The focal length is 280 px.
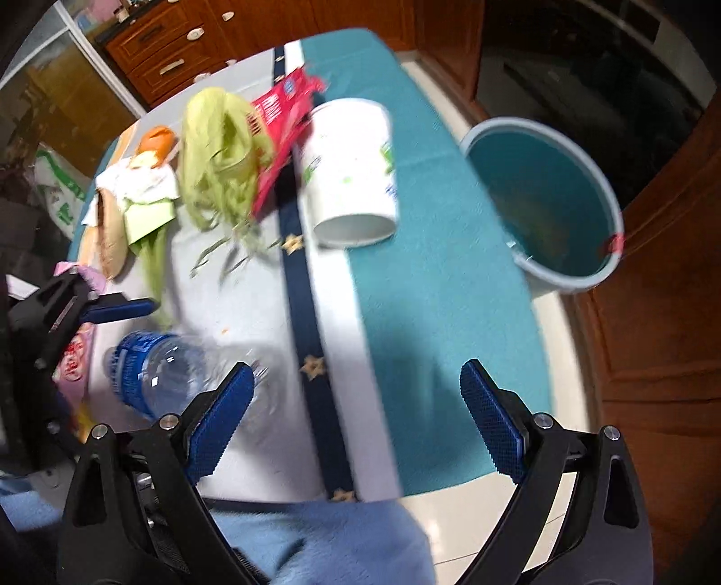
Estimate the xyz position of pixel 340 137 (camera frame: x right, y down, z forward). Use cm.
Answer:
(-1.0, -9.0, 14.6)

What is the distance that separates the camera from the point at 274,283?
0.19m

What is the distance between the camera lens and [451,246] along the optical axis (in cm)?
18.0

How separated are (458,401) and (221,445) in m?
0.13

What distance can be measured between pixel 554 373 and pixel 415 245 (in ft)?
2.11

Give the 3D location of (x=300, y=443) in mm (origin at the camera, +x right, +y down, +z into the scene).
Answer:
(-36, 97, 155)

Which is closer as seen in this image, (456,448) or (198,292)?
(456,448)

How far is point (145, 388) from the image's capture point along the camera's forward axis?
11.9 centimetres

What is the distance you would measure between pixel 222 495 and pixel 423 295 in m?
0.21

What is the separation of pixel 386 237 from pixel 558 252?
14.32 inches

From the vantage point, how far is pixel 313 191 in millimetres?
151

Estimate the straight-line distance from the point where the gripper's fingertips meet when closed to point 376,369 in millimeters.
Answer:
39

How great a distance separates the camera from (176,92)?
78.7 centimetres

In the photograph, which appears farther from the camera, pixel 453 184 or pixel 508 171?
pixel 508 171

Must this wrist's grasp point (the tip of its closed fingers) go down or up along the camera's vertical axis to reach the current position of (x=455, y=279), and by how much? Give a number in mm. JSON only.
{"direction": "up", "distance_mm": 44}

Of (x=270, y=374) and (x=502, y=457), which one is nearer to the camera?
(x=502, y=457)

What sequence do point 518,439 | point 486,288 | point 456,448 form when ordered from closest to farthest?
point 518,439 → point 456,448 → point 486,288

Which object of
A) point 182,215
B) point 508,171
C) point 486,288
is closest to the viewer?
point 486,288

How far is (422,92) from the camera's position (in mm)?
238

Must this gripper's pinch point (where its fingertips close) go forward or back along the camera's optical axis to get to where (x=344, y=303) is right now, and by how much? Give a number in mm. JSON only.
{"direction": "forward", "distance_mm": 50}

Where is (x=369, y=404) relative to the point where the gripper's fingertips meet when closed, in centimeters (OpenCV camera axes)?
(0.6, 3.3, 2.9)

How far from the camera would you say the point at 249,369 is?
0.11 meters

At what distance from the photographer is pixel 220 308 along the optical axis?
192 millimetres

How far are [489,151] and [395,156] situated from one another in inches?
7.68

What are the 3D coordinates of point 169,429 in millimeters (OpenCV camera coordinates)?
(-56, 41, 60)

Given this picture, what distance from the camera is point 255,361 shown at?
0.578ft

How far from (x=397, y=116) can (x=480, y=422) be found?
25.5cm
